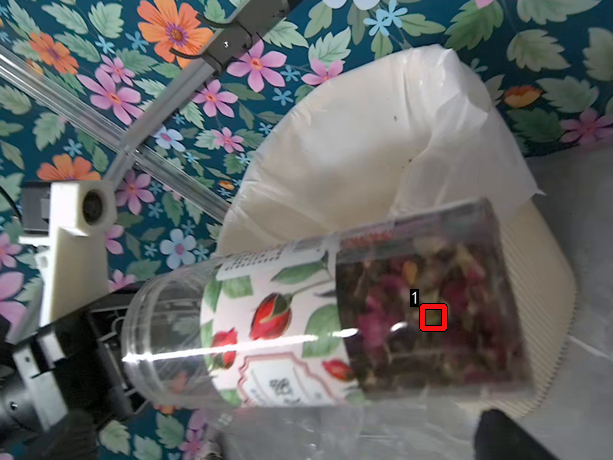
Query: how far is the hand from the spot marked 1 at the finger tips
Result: 2.3 inches
